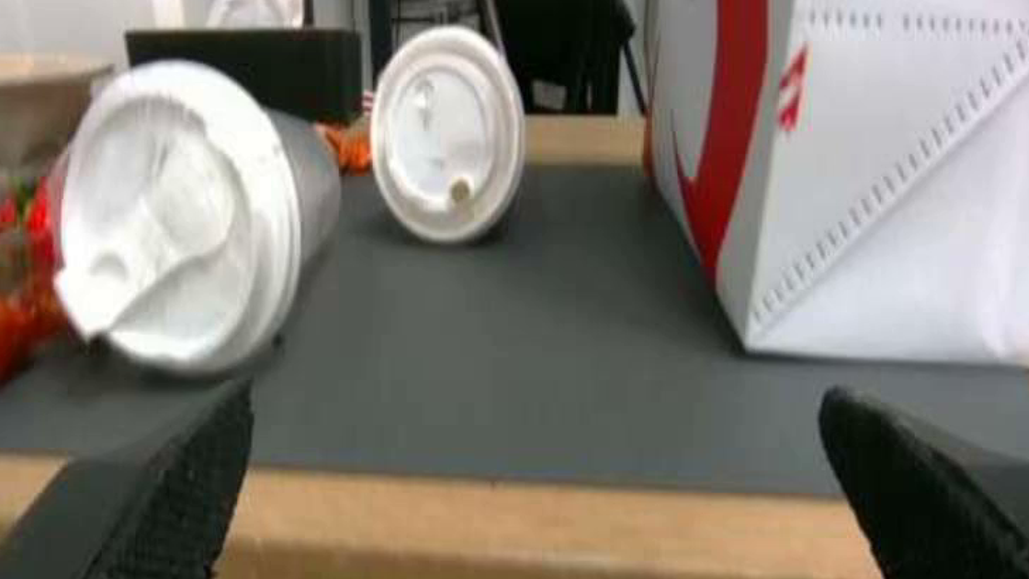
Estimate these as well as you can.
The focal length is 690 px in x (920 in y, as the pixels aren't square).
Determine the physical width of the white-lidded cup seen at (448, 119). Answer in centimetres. roughly 8.9 cm
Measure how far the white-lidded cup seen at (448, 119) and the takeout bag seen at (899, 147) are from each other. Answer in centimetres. ~22.3 cm
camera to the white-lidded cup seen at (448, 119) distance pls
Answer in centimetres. About 38.5 cm.
